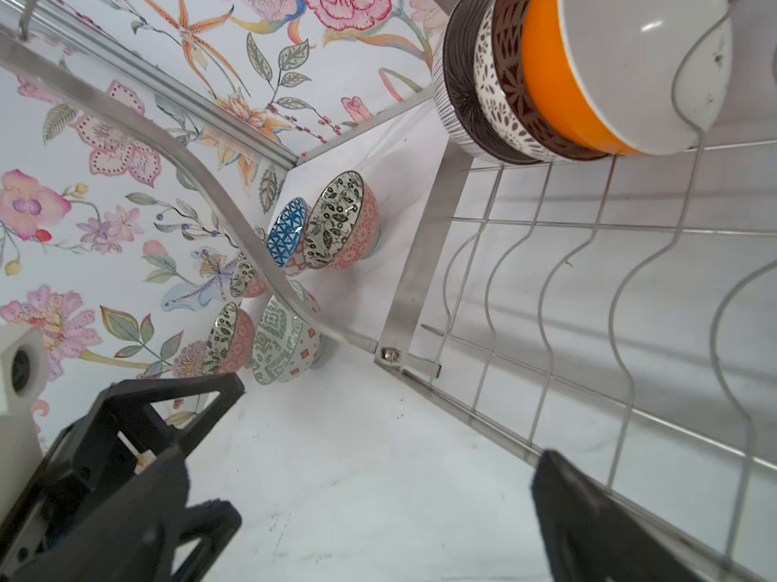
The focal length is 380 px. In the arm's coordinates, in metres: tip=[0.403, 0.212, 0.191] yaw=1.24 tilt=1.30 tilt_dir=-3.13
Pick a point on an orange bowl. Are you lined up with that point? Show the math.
Orange bowl: at (583, 65)
Where the gripper would land if lowered straight down: (627, 517)
Error right in the picture ≈ 0.085 m (measured in the arm's xy plane; from this camera angle, the point appears left of the landing spot)
Error up in the picture ≈ 0.140 m
Picture right, in the arm's axes = (cos(yaw), sin(yaw)) = (cos(1.24), sin(1.24)) = (0.325, 0.946)
Picture up, in the arm's axes = (-sin(yaw), cos(yaw)) = (-0.946, 0.325)
Move = error right · picture right + error up · picture up = 0.085 · (0.325, 0.946) + 0.140 · (-0.946, 0.325) = (-0.105, 0.126) m
New position = tip + move = (0.403, 0.212) + (-0.105, 0.126) = (0.298, 0.338) m
Distance to move = √((-0.105)² + 0.126²) = 0.164 m
Lined up (within 0.02 m)? 0.164 ≥ 0.02, so no
